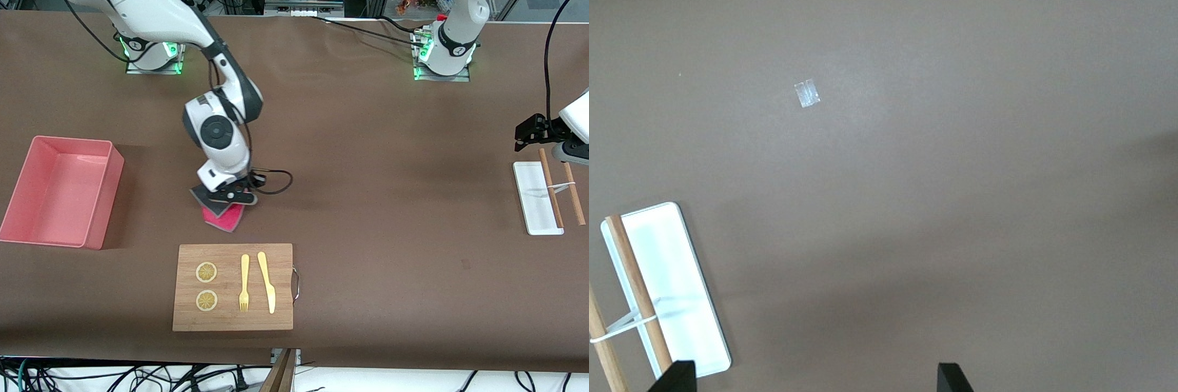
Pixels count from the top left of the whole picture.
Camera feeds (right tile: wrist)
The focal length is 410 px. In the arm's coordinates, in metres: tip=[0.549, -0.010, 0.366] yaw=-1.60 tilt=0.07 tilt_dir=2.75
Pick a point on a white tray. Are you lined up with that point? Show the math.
White tray: at (673, 286)
Where the gripper would land: (844, 219)
Error right in the image ≈ -0.231 m
Error up in the image ≈ -0.087 m
Image right, in the arm's axes = (cos(yaw), sin(yaw)) = (cos(-1.60), sin(-1.60)) = (-0.029, -1.000)
Image up, in the arm's axes = (-sin(yaw), cos(yaw)) = (1.000, -0.029)
Move = error right × image right + error up × image up = -0.231 × (-0.029, -1.000) + (-0.087) × (1.000, -0.029) = (-0.080, 0.234) m
Target = tip + move = (0.549, -0.010) + (-0.080, 0.234) = (0.469, 0.224) m
Distance to move = √((-0.080)² + 0.234²) = 0.247 m
Lined up (within 0.02 m)? 0.247 ≥ 0.02, so no
